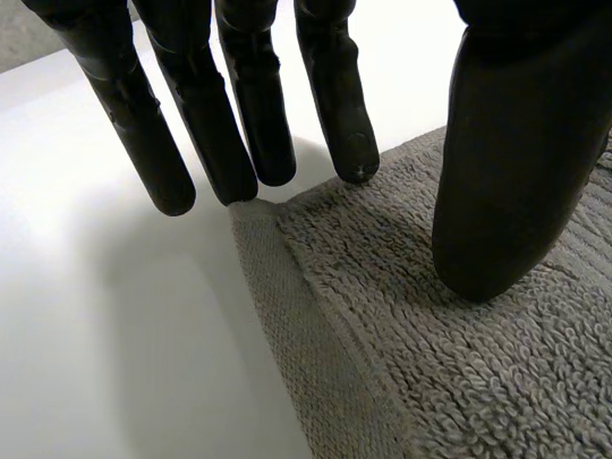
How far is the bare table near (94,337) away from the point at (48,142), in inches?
7.4 in
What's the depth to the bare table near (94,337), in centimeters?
19.2 cm
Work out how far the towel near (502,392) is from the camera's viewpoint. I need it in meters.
0.115 m
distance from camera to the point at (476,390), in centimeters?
11.7 cm
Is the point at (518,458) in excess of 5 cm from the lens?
Yep
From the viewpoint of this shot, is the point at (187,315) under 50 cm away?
Yep
